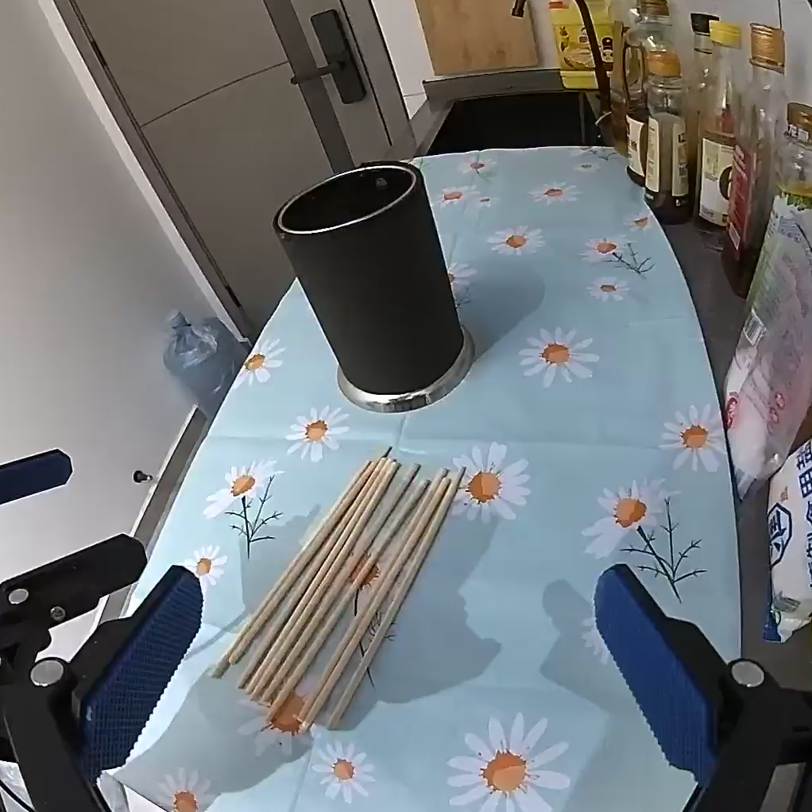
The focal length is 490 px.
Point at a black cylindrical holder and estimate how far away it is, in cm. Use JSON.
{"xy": [358, 238], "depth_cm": 28.1}
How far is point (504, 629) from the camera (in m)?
0.265
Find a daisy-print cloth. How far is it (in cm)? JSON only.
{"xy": [495, 779], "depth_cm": 21.2}
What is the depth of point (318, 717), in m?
0.259
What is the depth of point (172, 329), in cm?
153.4
